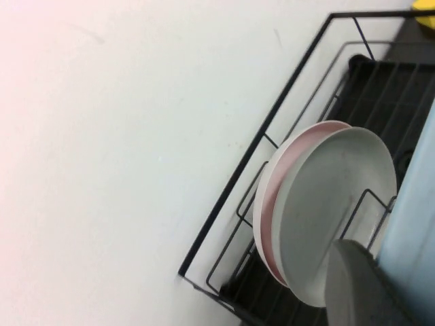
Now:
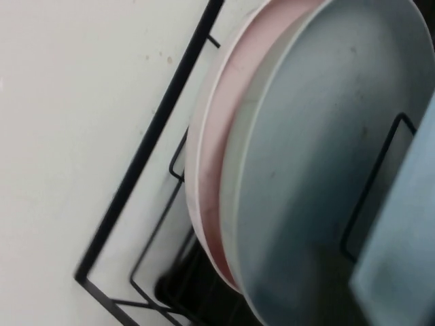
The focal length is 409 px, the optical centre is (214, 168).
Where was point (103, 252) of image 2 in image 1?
[192, 262]
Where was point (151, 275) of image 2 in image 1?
[217, 283]
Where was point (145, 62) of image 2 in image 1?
[227, 148]
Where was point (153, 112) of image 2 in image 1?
[228, 176]
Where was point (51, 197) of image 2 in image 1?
[171, 224]
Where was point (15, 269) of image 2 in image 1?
[148, 264]
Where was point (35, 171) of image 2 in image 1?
[165, 208]
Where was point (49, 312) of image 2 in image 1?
[160, 295]
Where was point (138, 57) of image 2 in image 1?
[223, 145]
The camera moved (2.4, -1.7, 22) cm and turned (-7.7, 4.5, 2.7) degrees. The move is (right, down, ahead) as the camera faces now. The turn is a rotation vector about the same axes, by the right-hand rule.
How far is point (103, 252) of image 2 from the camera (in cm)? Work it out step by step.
Same point in image 1: (192, 262)
Lens distortion: small
Corrected for the turn = (192, 262) rotated by (7.7, -4.5, -2.7) degrees = (163, 208)
Disparity in x = 163 - 103 = 60 px
Pixels from centre = 163 - 214 = -51 px
Depth = (focal length × move right - pixels from centre × move ahead) / disparity = (409 × 2.4 - (-51) × 22) / 60 = (981.6 - (-1122)) / 60 = 2103.6 / 60 = 35.1 cm
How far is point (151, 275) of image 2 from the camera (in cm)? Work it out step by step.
Same point in image 1: (217, 283)
Lens distortion: small
Corrected for the turn = (217, 283) rotated by (7.7, -4.5, -2.7) degrees = (189, 226)
Disparity in y = 226 - 275 = -49 px
Pixels from centre = 226 - 168 = 58 px
Depth = (focal length × move down - pixels from centre × move ahead) / disparity = (409 × (-1.7) - 58 × 22) / (-49) = (-695.3 - 1276) / (-49) = -1971.3 / (-49) = 40.2 cm
